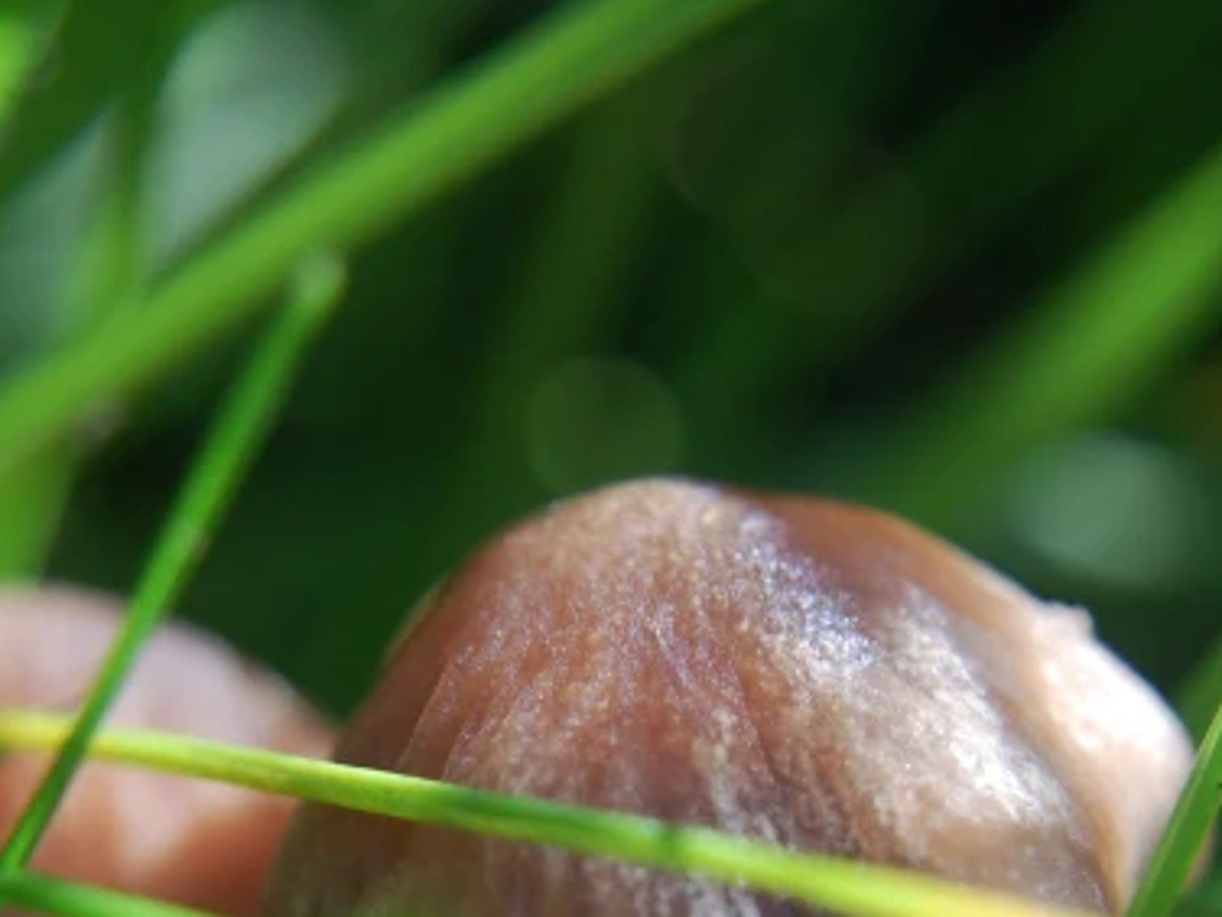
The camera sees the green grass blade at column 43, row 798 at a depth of 3 inches.
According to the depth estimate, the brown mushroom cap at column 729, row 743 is 3 inches from the camera.
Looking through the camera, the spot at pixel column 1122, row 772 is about 3 inches away.
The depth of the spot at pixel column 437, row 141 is 4 inches.
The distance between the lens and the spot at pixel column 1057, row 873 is 3 inches.
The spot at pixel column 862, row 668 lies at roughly 3 inches from the camera.
